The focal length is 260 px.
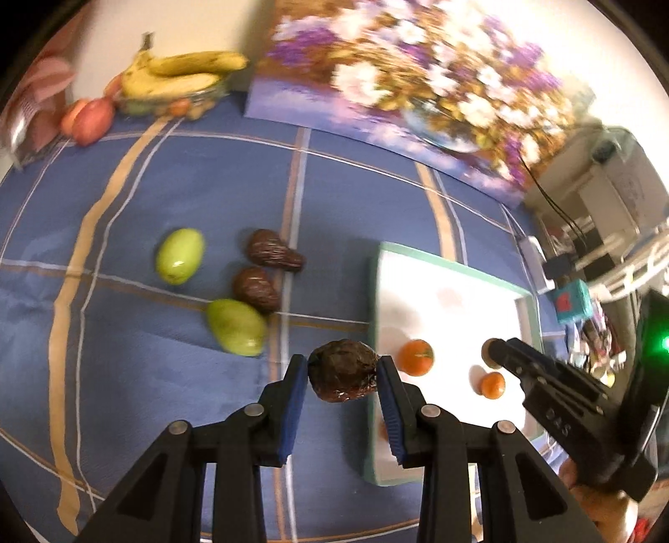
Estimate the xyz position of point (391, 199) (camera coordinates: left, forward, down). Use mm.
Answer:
(-71, 320, -126)

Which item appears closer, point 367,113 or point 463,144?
point 367,113

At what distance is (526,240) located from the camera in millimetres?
416

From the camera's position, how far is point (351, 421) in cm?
20.5

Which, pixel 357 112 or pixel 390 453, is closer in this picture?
pixel 390 453

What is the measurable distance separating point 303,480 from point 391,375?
0.152m

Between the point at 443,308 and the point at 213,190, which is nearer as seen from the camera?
the point at 213,190

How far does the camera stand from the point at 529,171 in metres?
0.385

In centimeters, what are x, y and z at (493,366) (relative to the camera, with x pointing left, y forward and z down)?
(-12.3, 17.1, 5.8)

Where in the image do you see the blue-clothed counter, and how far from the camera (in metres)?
(167, 176), 0.224 metres

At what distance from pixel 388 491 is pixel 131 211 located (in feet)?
1.255

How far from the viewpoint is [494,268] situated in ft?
1.155

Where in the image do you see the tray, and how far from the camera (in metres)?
(452, 272), 0.294 metres

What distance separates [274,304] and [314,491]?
166 millimetres

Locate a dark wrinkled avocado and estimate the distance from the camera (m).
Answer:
(344, 370), 0.117 m

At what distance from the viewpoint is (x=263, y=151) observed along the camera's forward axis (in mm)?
281

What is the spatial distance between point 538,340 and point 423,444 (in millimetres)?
372

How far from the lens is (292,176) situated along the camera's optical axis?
27.9 centimetres

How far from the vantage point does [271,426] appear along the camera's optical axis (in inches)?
2.80

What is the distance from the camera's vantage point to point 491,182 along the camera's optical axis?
1.379ft
